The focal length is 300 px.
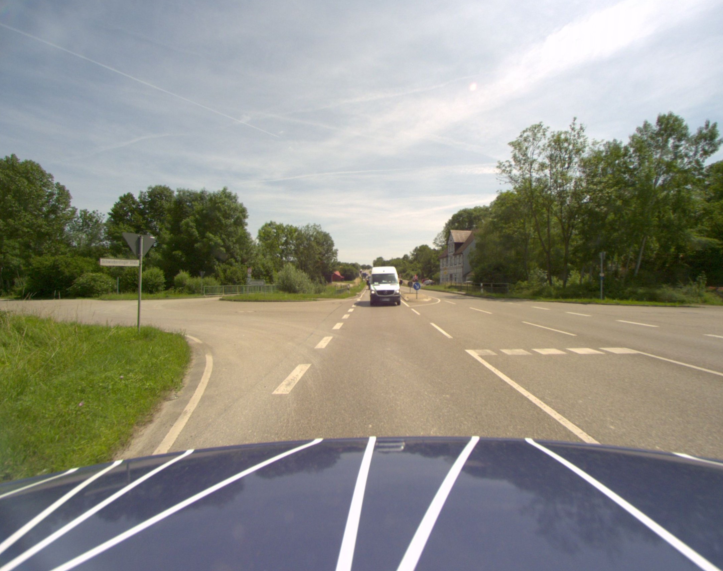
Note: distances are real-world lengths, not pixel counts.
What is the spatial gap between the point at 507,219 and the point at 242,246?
35864 millimetres

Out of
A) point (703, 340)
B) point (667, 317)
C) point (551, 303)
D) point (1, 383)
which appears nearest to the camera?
point (1, 383)

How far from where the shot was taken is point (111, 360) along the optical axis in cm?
601

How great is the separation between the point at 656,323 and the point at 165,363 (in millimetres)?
15697

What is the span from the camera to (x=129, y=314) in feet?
55.6

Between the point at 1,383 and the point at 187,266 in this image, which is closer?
the point at 1,383

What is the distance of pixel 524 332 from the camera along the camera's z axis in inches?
362

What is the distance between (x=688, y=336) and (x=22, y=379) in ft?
50.1

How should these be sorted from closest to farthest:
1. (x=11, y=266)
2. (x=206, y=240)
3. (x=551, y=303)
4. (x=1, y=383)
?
1. (x=1, y=383)
2. (x=551, y=303)
3. (x=206, y=240)
4. (x=11, y=266)

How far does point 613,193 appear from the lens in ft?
73.7

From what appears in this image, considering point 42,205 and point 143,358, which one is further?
point 42,205

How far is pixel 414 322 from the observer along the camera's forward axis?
12.2m

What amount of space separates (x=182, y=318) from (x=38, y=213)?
57645 mm

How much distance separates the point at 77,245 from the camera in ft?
162

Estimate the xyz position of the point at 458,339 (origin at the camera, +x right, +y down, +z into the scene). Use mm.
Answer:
(2718, 1521, 8395)

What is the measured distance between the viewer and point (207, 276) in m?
35.3

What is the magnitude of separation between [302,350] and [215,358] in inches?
78.2

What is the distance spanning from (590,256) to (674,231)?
6251mm

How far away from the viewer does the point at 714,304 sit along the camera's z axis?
760 inches

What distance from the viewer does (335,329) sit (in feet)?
36.3

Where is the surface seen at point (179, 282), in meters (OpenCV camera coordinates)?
(-20.10, -0.33, 34.63)

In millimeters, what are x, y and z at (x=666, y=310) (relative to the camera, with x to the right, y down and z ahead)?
(17099, 1392, 16345)

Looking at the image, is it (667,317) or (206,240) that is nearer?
(667,317)
